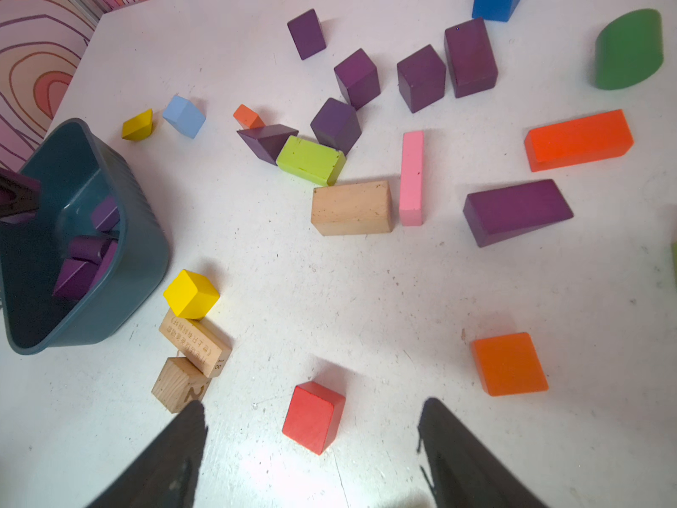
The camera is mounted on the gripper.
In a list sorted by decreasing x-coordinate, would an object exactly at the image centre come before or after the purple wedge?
After
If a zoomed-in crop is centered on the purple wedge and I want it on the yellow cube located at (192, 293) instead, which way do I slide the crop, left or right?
Left
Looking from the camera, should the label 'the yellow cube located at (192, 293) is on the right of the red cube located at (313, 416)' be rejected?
Yes
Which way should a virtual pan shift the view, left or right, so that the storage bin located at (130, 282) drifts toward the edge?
Right
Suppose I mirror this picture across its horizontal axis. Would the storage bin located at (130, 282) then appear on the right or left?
Left
